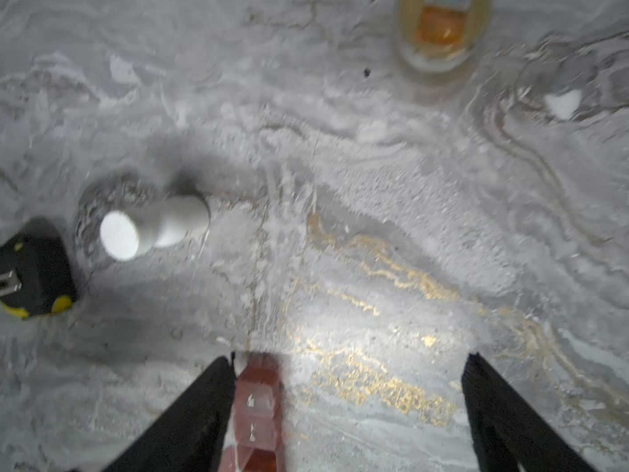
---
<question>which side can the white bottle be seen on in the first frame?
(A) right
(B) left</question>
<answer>(B)</answer>
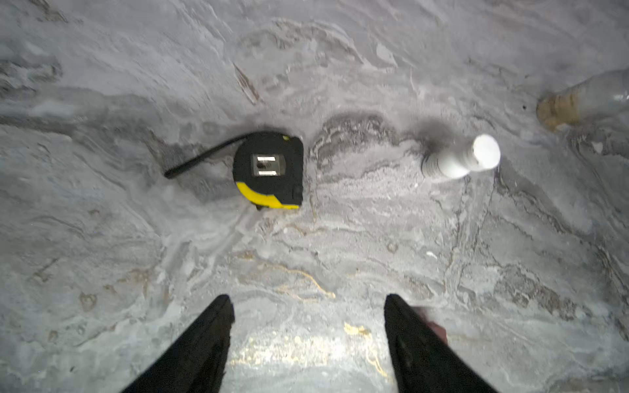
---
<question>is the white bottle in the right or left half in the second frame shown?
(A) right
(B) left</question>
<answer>(A)</answer>
